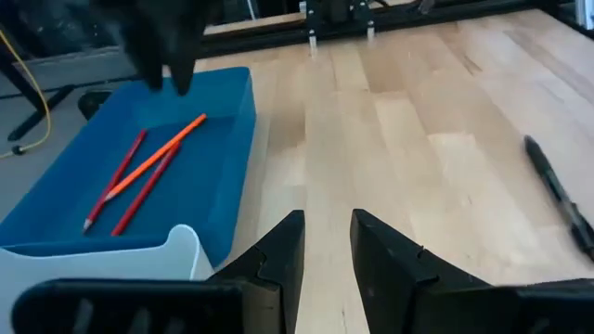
**Question:** If a robot that mixes up left and right were told to grab the one on the left in this view, which of the orange pencil near 163,149 or the black pen near 570,212 would it grab?
**Answer:** The black pen.

**Question:** If the orange pencil near 163,149 were pushed toward the right edge of the photo, would it get horizontally farther from the black pen near 570,212?
**Answer:** No.

